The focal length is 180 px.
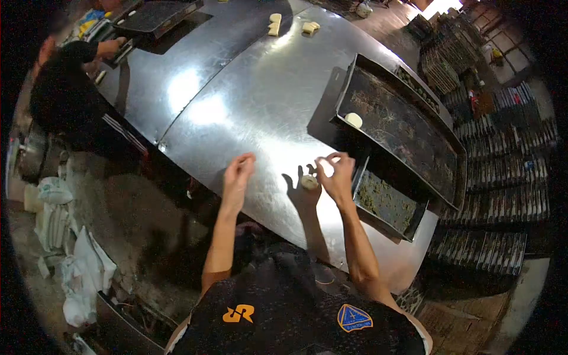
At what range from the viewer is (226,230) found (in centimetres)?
40.0

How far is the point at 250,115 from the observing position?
58.5 cm

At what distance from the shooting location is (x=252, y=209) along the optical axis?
55.4 cm

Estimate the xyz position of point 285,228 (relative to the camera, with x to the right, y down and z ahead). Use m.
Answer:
(-0.001, 0.148, 0.558)

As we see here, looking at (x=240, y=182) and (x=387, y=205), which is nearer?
(x=240, y=182)

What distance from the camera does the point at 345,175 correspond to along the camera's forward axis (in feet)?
1.490

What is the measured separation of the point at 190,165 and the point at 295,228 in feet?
1.308

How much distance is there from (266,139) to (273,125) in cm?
5.4

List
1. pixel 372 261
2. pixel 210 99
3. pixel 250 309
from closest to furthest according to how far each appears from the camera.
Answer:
pixel 250 309, pixel 372 261, pixel 210 99

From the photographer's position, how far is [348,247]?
0.418 m

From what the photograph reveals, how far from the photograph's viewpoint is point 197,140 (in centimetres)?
55.1

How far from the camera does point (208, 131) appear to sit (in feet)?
1.835

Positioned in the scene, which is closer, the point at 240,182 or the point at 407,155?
the point at 240,182

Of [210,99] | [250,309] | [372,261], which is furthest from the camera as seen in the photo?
[210,99]

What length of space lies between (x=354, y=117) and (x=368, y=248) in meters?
0.409

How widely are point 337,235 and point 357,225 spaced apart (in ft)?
0.635

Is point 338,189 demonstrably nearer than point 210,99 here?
Yes

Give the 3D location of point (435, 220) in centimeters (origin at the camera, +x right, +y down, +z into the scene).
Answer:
(75.2, 19.4, 66.6)

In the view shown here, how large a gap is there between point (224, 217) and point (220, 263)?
12.4 centimetres

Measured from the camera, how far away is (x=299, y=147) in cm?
59.5

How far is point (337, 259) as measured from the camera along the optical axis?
57.5cm

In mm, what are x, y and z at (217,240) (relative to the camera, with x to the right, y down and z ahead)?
(-159, 137, 392)

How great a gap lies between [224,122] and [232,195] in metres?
0.299
